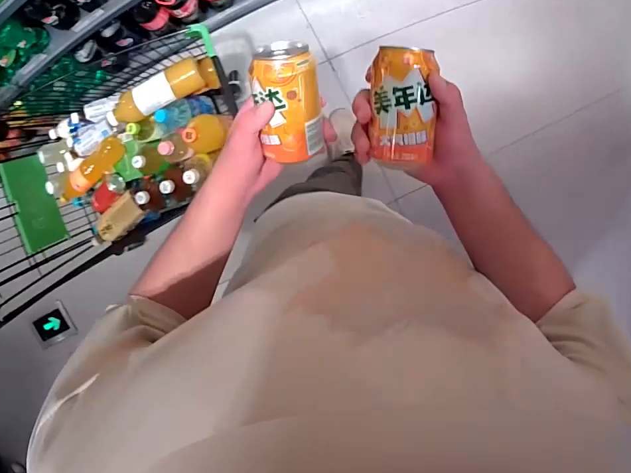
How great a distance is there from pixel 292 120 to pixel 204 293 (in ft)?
0.73

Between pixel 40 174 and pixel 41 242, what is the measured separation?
0.623ft

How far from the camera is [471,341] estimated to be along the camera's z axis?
0.28 metres

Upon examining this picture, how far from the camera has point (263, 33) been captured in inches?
56.60

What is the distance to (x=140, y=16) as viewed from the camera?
107.7 centimetres

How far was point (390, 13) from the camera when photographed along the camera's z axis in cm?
145.0

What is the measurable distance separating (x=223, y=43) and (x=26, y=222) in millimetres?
996

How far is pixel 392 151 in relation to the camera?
0.37m

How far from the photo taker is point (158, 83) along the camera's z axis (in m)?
0.82

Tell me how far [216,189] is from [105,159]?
73.8cm

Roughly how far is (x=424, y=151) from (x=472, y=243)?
11.7 cm

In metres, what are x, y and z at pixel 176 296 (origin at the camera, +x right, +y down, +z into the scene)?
(-0.154, 0.068, 0.431)

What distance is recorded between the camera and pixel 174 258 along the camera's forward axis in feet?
1.39

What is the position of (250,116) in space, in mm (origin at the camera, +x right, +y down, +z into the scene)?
(-59, -109, 356)

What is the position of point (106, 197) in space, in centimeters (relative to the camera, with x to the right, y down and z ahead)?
(-56.6, -10.0, 99.4)

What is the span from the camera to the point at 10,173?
2.818 feet

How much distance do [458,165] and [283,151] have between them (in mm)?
177

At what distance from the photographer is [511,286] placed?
0.40 m
